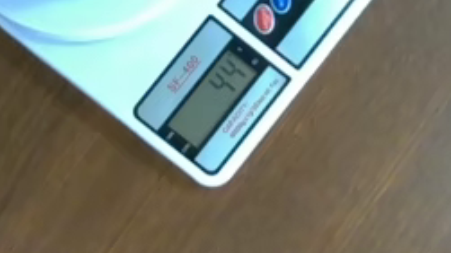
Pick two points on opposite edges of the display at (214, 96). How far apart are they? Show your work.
Real size ≈ 5.2 cm
Edge pixels: (182, 137), (242, 61)
Apparent size = √((242 - 182)² + (137 - 61)²) = 97 px
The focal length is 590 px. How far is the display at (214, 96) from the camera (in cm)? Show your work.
Depth = focal length · real size / apparent size = 590 · 5.2 / 97 = 31.6 cm
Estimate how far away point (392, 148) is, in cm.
32.3
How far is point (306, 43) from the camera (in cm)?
31.5
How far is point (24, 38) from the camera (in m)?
0.31
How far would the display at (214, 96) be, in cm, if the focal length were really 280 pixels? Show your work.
Depth = focal length · real size / apparent size = 280 · 5.2 / 97 = 15.0 cm
